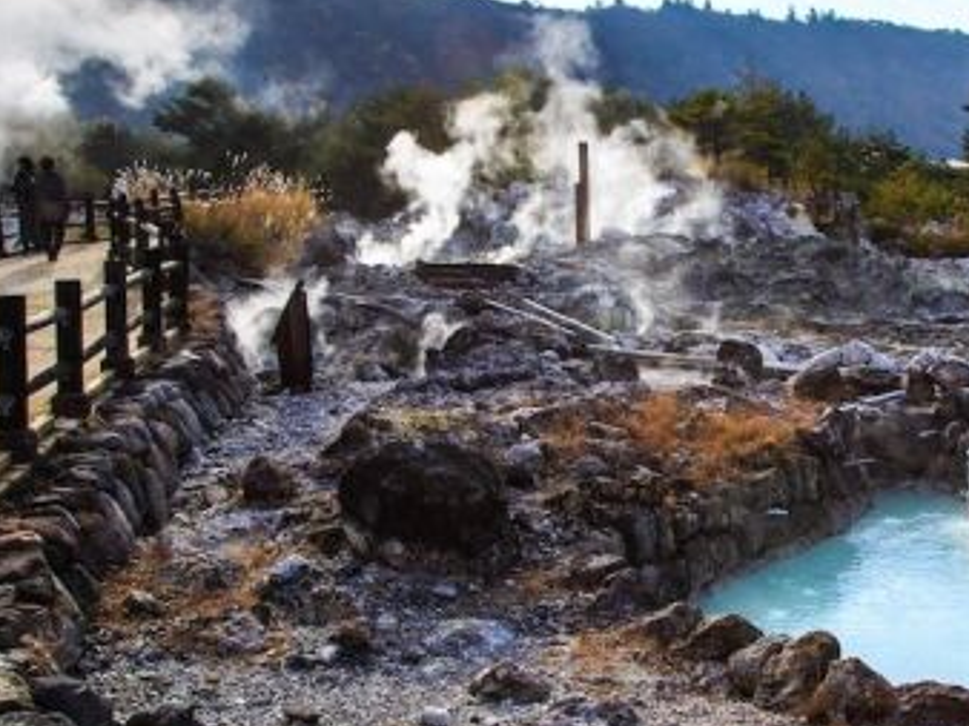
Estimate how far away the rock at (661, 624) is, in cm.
597.3
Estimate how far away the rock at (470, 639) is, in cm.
587.9
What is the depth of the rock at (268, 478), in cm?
743.4
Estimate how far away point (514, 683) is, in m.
5.215
